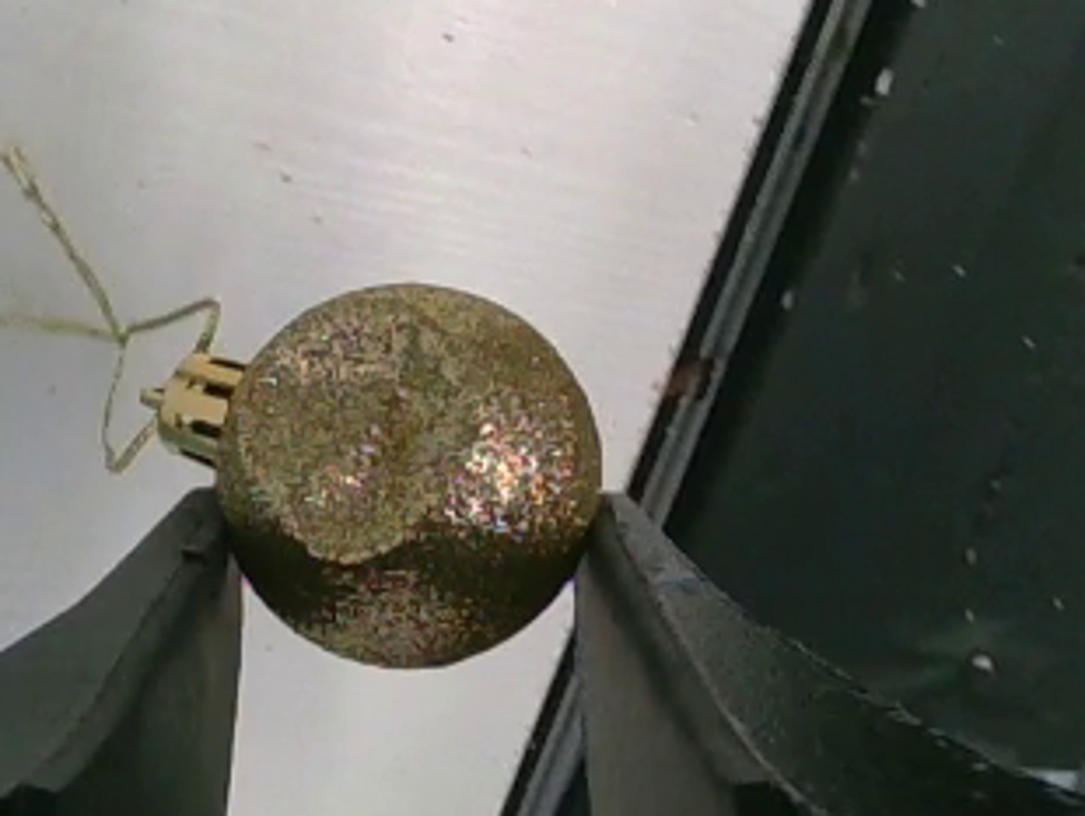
### Tell me if the gold ball at pixel <407, 450> would slide into a 0.02 meters opening without touching the sides. Return a boolean.
False

### How far from the camera would you say the gold ball at pixel <407, 450> is, in m?
Approximately 0.130 meters.

